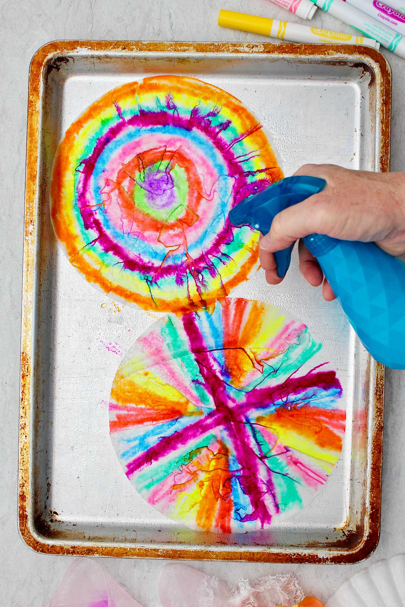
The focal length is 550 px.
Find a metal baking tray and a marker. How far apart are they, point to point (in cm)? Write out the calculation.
Metal baking tray: at (99, 333), depth: about 49.1 cm
Marker: at (288, 30), depth: about 47.8 cm
Offset in the image plane: about 31.3 cm
Depth offset = 49.1 - 47.8 = 1.3 cm
Distance = sqrt(offset in the image plane^2 + depth offset^2) = sqrt(31.3^2 + 1.3^2) = 31.3 cm
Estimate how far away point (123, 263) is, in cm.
48.5
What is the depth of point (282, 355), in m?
0.484
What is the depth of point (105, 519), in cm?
49.0
